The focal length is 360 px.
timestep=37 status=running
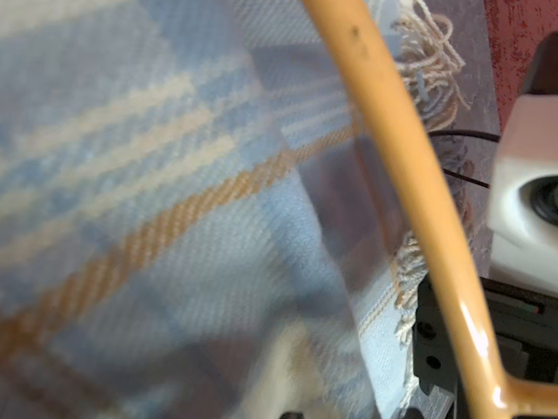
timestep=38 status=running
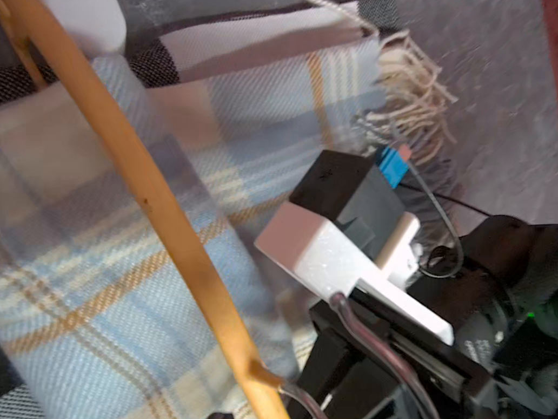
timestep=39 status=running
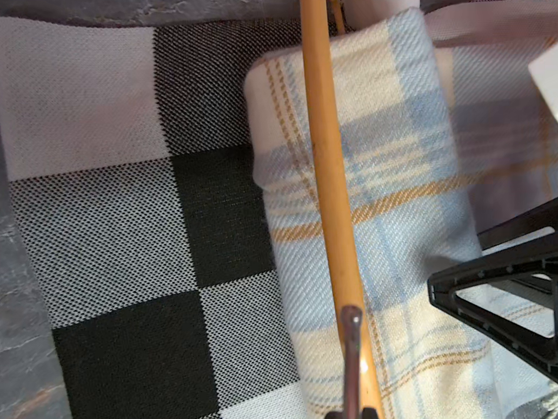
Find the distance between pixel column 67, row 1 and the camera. 0.229 metres or so.
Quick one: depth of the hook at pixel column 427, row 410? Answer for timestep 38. 0.138 metres, roughly.
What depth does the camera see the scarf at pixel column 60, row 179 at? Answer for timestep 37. 0.073 metres from the camera.
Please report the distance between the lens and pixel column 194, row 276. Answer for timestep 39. Depth: 0.230 metres.
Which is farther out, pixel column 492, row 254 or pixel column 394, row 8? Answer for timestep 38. That's pixel column 394, row 8.
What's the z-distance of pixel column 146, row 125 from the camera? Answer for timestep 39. About 0.216 metres.
